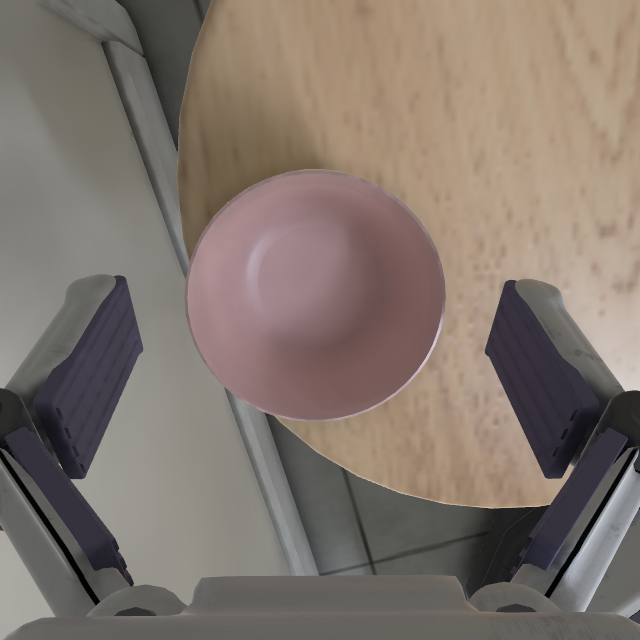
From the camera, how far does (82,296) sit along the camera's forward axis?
0.117 metres

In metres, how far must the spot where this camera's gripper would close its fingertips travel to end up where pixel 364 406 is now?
0.043

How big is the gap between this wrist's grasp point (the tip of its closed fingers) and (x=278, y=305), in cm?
4.9

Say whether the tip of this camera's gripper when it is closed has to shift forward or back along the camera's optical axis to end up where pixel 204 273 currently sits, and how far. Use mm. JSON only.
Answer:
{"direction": "forward", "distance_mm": 20}

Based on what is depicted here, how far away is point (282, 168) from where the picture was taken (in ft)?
0.625

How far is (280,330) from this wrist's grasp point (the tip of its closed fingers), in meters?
0.051

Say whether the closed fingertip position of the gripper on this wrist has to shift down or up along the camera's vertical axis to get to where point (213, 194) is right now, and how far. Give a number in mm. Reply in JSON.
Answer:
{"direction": "up", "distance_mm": 46}

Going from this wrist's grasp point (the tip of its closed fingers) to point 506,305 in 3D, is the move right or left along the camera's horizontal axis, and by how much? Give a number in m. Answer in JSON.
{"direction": "right", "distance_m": 0.048}

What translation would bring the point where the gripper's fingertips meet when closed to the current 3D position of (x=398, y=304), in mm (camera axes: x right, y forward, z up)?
(28, 40, 4)

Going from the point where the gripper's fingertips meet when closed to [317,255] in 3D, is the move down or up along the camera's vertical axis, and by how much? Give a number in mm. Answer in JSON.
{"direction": "up", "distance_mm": 21}

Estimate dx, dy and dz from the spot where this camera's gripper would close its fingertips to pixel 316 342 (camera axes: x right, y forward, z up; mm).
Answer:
(0, 51, -10)

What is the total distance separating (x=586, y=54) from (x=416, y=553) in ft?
2.536

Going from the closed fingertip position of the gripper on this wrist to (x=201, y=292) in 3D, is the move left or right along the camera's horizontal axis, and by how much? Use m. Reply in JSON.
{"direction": "left", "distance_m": 0.036}

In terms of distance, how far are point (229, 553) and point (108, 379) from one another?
1.339 feet

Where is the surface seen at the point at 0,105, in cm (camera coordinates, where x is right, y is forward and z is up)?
(-18.4, 29.0, 12.4)

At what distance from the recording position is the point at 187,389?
472 mm

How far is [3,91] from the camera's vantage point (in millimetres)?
297

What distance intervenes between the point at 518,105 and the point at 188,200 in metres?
0.129

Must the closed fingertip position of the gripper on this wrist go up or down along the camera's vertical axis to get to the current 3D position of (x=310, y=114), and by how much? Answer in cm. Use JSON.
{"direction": "up", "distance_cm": 7.4}

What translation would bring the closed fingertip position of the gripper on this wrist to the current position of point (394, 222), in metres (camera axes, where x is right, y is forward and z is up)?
(0.024, 0.021, 0.029)
